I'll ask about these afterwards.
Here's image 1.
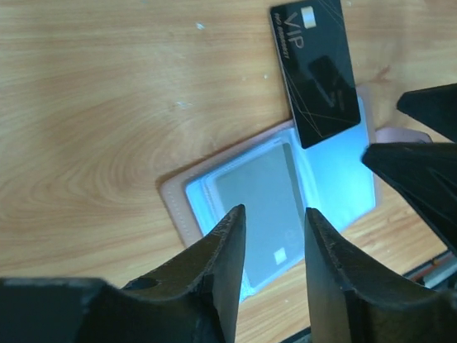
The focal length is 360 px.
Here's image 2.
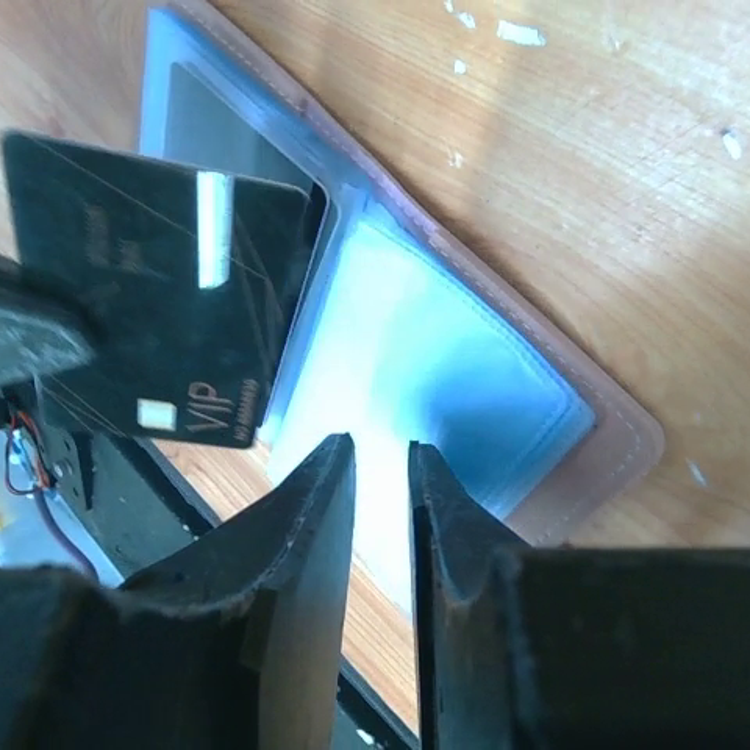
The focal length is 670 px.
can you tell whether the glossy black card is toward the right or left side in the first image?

Right.

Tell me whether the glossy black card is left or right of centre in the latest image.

Left.

